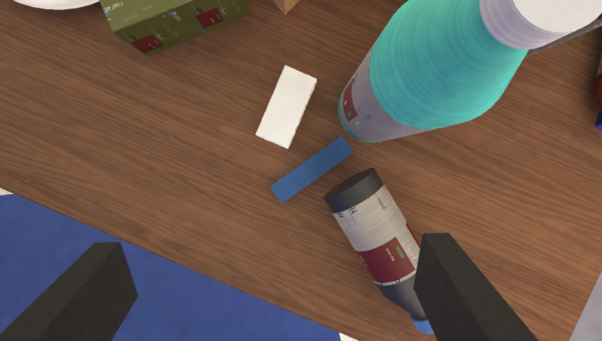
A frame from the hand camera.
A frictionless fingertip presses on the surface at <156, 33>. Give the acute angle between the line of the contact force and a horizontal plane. Roughly 0 deg
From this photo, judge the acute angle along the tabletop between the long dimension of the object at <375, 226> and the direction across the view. Roughly 58 deg
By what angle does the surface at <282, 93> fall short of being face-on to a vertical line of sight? Roughly 0 deg
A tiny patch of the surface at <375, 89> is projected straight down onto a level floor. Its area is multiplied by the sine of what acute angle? Roughly 0 deg
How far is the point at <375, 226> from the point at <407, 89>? Roughly 13.5 cm
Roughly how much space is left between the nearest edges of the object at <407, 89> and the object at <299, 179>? Roughly 0.7 cm
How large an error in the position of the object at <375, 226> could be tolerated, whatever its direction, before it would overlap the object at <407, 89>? Roughly 2.4 cm
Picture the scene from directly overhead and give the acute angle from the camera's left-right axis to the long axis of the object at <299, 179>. Roughly 35 deg
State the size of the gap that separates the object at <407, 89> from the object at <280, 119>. Roughly 2.6 cm
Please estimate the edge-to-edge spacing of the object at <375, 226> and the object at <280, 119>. Roughly 5.5 cm
